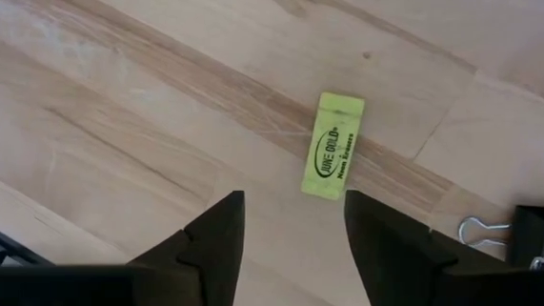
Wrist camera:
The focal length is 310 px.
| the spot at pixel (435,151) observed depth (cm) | 13.8 |
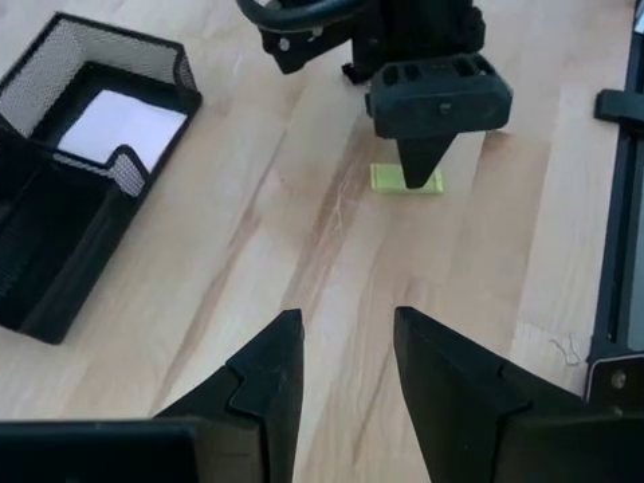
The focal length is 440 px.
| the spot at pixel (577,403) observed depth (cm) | 6.2 |
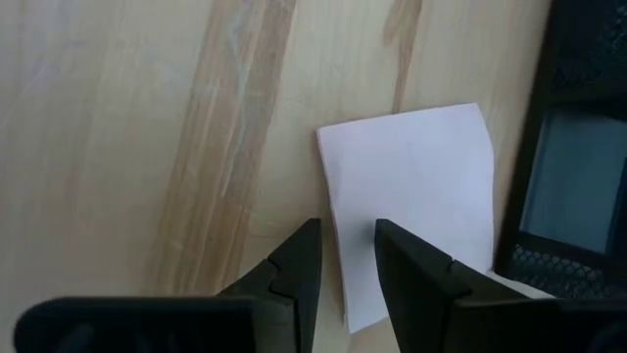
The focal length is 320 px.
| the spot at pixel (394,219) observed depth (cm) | 11.1 |
